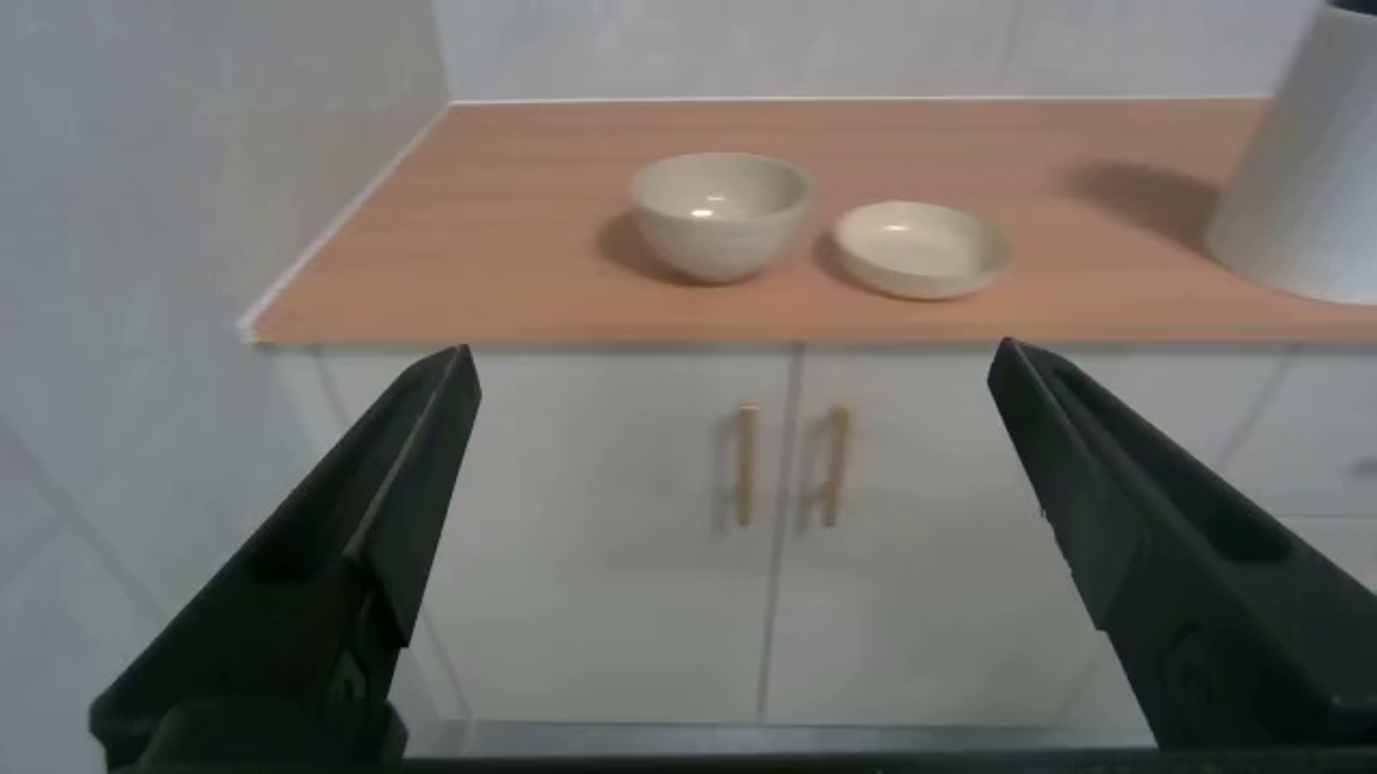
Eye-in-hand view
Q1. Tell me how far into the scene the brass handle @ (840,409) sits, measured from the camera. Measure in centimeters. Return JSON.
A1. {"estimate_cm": 58.2}

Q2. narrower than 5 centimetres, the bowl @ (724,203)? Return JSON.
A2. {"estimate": false}

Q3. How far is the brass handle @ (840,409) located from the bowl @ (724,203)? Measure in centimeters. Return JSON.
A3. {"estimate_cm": 20.5}

